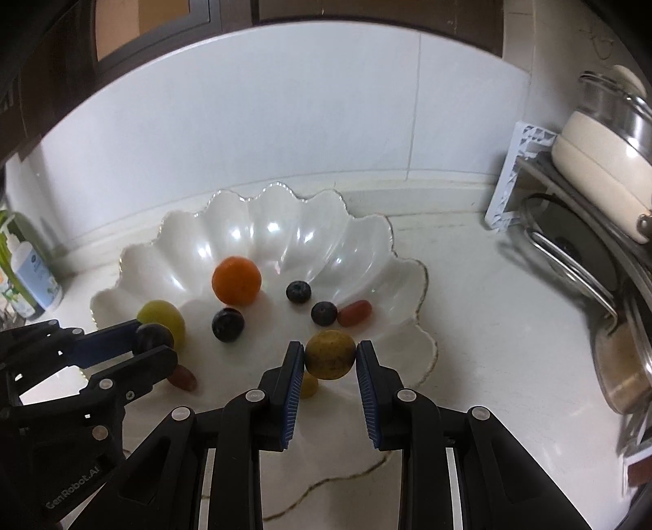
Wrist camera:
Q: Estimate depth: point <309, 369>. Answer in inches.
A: 4.8
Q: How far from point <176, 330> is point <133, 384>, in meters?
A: 0.104
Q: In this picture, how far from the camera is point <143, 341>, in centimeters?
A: 10.9
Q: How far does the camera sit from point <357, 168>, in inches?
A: 11.2
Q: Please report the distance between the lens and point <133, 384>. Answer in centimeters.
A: 8.2
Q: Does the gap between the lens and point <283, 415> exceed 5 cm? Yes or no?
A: Yes
